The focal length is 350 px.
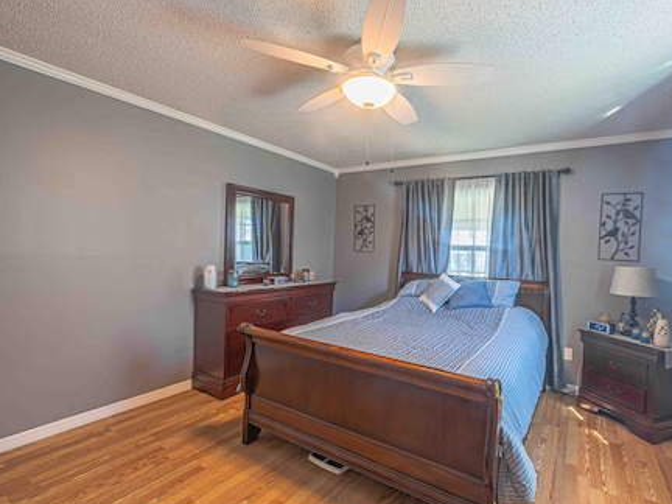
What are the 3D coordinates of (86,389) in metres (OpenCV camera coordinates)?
(-1.75, 1.01, 2.81)

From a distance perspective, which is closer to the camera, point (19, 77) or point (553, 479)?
point (553, 479)

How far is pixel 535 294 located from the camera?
3.19m

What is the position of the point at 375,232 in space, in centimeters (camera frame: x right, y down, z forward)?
(58, -24, 448)

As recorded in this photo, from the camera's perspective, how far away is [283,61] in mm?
2191

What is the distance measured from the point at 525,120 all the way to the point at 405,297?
2.01m

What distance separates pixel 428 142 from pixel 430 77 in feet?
5.77

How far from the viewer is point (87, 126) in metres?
2.80

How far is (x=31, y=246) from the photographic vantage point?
2588 mm

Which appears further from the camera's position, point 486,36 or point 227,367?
point 227,367

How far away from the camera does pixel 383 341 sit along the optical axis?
229cm

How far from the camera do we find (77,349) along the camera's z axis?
9.08 ft

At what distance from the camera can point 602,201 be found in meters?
2.91

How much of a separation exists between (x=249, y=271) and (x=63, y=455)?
196cm

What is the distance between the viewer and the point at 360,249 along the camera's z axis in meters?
4.65

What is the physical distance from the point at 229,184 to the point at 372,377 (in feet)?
8.48

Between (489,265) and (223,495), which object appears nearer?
(223,495)

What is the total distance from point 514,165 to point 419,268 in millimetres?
1525

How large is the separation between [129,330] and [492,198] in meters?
3.55

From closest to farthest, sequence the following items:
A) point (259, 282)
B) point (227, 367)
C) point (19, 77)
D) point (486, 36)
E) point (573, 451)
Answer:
point (486, 36) → point (573, 451) → point (19, 77) → point (227, 367) → point (259, 282)

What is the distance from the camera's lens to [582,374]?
8.89ft

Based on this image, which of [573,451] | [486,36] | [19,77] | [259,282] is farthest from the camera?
[259,282]

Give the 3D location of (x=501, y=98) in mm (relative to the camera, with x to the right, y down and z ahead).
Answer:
(1224, -1105, 2361)
